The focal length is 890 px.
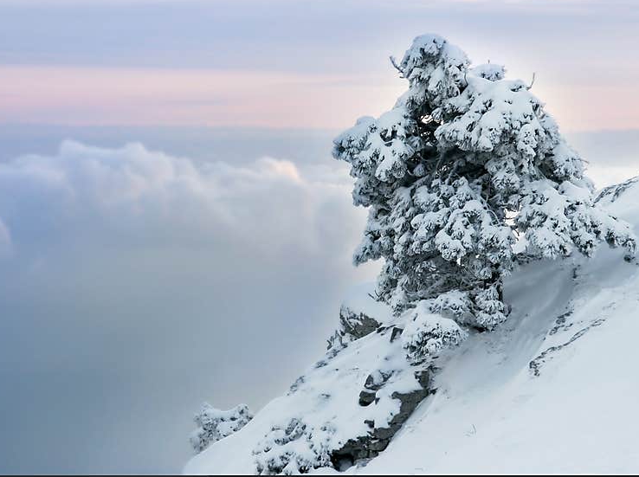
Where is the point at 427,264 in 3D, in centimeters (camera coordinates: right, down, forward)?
(329, 79, 2724)

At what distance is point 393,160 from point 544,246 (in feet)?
16.8

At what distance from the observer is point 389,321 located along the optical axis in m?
34.5

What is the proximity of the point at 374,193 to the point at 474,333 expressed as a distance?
5.51m

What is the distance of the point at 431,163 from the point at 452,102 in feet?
7.36

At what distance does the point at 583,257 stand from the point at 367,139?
25.9ft

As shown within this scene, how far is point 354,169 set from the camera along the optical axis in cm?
2815

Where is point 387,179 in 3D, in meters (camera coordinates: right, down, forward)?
(2.08, -1.80, 27.37)

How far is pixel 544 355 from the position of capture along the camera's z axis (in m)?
24.6

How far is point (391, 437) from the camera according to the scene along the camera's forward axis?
2643 centimetres

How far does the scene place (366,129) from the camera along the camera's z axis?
93.2ft

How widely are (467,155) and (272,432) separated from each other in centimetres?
1088

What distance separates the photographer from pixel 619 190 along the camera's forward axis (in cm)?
3707

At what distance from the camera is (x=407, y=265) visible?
2764 centimetres

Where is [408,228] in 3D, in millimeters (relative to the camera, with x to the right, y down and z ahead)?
(2740, -293, 27575)

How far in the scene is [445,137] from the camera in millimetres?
26695

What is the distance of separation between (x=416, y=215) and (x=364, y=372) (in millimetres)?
6037

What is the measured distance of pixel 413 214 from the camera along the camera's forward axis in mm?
27694
